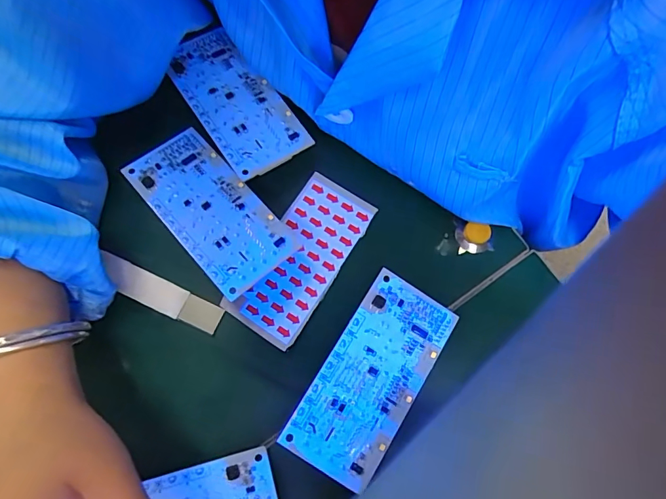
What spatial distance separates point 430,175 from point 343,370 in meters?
0.122

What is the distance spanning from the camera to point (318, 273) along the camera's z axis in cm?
28.6

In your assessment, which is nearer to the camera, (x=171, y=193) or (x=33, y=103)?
(x=33, y=103)

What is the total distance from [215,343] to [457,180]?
6.93 inches

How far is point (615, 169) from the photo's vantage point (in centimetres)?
22.4

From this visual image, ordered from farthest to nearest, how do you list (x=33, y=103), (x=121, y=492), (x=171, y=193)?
(x=171, y=193) → (x=33, y=103) → (x=121, y=492)

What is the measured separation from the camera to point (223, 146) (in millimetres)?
282

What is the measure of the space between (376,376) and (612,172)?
16.5 centimetres

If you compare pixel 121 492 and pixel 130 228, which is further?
pixel 130 228

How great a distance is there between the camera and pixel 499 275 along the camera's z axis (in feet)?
0.940

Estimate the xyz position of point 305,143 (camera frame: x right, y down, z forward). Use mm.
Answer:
(-18, -70, 289)

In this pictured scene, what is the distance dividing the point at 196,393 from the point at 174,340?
36 mm

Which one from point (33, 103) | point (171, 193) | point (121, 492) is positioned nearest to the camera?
point (121, 492)

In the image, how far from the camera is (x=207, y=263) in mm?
264

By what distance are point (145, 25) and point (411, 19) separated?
153 mm

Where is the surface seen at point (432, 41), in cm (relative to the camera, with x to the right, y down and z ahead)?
(4.0, -8.4, 17.7)

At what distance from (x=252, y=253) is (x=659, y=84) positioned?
0.691 feet

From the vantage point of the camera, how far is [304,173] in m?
0.302

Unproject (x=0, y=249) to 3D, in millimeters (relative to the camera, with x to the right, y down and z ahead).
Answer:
(-147, 0, 195)

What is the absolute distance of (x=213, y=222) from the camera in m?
0.275

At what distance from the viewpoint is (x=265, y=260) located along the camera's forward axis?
0.268 m

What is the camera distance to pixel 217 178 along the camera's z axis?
285 mm
